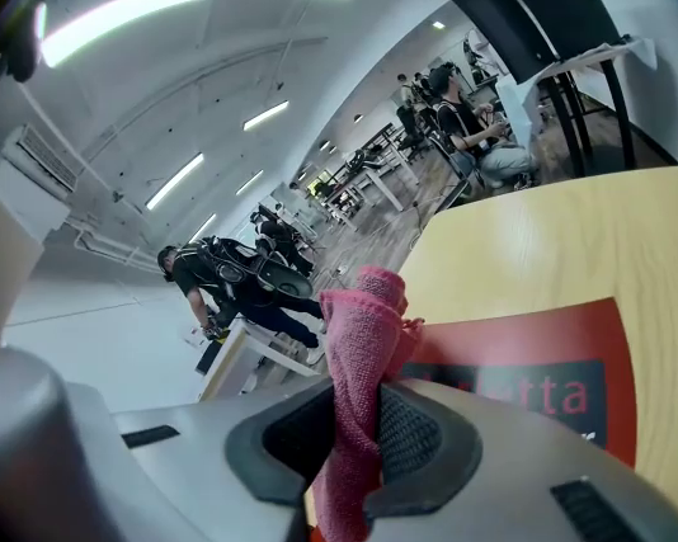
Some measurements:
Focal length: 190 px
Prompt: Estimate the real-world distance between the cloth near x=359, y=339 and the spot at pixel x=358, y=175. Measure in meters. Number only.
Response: 2.497

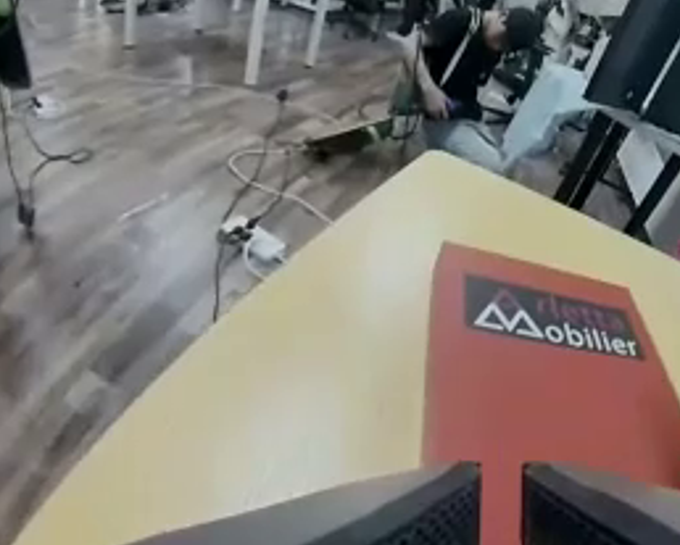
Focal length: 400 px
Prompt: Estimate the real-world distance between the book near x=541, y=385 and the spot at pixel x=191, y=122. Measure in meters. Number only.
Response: 2.087

